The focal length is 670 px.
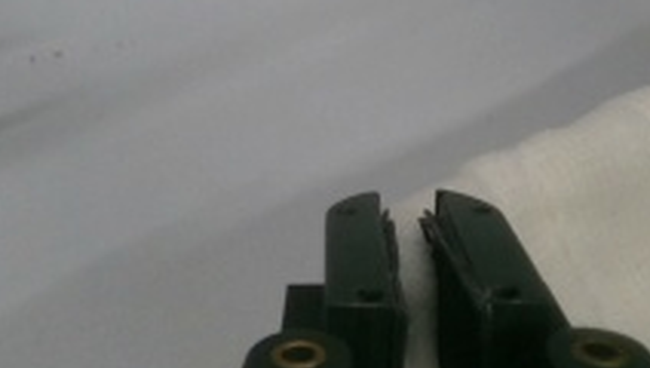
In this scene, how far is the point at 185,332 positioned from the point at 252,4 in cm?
10.0

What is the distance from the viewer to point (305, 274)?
14.5 cm

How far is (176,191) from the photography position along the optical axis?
5.93 inches

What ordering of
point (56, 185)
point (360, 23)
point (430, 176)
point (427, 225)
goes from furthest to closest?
point (360, 23) → point (430, 176) → point (56, 185) → point (427, 225)

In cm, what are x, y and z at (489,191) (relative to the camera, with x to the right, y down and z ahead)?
(2.7, 0.1, 10.8)

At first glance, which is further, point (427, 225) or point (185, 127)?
point (185, 127)

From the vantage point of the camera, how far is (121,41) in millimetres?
173

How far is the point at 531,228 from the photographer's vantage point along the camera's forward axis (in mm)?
110

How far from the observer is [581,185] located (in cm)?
11.6

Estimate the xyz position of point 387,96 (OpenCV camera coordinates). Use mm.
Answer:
(17, -24, 183)

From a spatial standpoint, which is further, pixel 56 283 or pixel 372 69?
pixel 372 69

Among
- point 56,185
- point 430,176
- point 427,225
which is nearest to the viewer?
point 427,225

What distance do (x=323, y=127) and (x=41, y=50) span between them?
72mm

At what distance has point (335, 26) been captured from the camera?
0.194 m

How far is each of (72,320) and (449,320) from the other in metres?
0.079

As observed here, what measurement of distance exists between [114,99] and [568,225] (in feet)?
0.353

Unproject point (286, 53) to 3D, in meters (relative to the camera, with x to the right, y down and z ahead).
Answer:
(-0.010, -0.035, 0.183)

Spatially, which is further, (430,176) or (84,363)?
(430,176)

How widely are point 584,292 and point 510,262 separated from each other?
46mm

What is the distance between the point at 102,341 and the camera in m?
0.128

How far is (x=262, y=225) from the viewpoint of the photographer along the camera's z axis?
151 millimetres

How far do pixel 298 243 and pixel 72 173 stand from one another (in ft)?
0.171

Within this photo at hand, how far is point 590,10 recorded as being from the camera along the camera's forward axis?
0.746 ft
